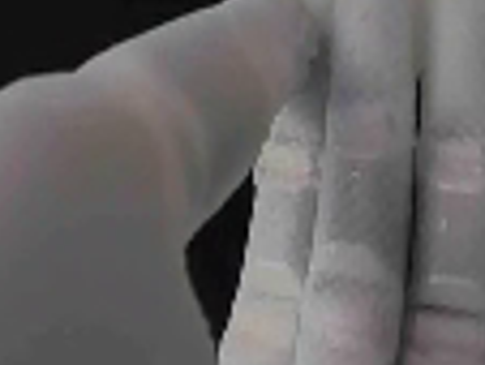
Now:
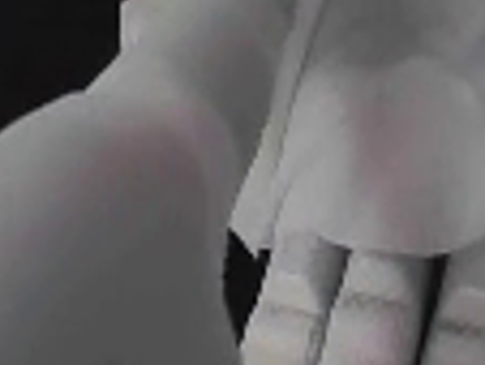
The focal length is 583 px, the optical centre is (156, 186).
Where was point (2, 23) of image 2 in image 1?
out of view
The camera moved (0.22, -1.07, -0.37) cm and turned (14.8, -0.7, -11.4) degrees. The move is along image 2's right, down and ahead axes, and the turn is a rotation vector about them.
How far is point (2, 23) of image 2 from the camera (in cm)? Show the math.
Same point in image 1: out of view, so can't triangulate
Depth ≈ 95.5 cm
